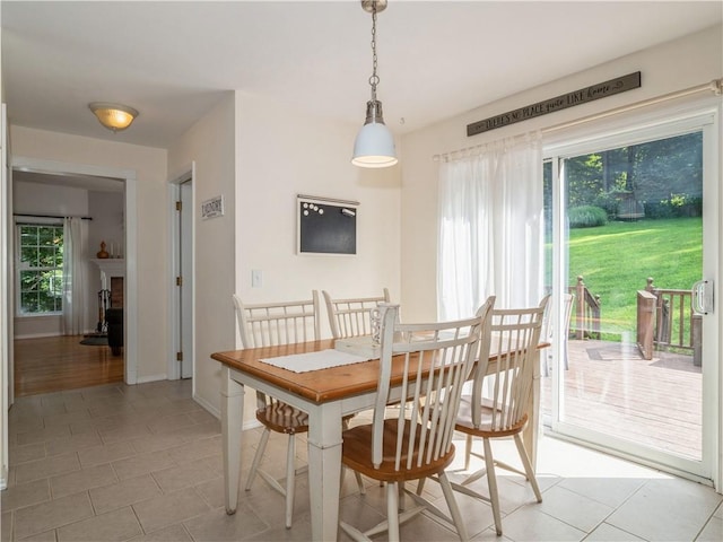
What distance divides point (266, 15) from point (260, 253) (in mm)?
1582

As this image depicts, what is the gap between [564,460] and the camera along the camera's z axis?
2.60 meters

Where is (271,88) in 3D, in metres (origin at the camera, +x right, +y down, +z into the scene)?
(-0.64, -1.30, 3.00)

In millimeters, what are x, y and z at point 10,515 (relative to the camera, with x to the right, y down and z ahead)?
(-1657, 1156, 1993)

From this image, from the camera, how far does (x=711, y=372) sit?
2283mm

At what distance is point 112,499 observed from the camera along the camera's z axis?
2135 mm

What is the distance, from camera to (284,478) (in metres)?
2.36

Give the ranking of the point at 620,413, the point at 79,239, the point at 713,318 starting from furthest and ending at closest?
the point at 79,239, the point at 620,413, the point at 713,318

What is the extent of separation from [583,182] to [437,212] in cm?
117

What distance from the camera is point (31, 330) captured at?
22.5ft

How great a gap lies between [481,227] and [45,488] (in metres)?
3.17

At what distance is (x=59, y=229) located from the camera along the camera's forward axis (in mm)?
7129

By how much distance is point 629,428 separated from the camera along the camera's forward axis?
8.77 ft

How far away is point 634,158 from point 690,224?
0.53 meters

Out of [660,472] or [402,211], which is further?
[402,211]

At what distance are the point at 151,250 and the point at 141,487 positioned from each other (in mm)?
2749

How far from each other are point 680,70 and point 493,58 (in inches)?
39.5

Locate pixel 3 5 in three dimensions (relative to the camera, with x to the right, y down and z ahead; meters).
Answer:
(-1.72, -1.28, 2.02)

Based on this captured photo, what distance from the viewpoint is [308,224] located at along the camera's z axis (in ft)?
11.2

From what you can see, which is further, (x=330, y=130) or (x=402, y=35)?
(x=330, y=130)

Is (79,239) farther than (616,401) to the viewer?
Yes

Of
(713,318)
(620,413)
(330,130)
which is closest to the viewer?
(713,318)

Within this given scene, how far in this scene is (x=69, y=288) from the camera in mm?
7199
